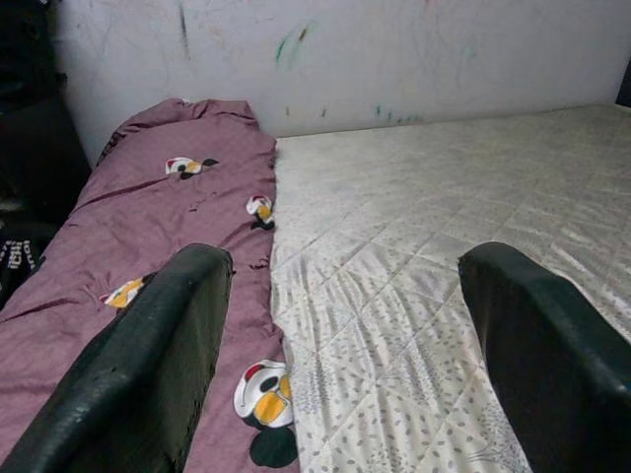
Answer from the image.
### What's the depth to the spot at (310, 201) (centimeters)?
Roughly 92.7 cm.

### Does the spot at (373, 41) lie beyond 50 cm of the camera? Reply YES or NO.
YES

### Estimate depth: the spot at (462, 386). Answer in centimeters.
That's 50.0 cm.

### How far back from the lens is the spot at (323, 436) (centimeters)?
Approximately 46.0 cm.

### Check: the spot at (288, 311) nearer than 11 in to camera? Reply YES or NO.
NO

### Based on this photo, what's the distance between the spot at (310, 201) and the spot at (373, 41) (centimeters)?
About 60.6 cm, straight-line.

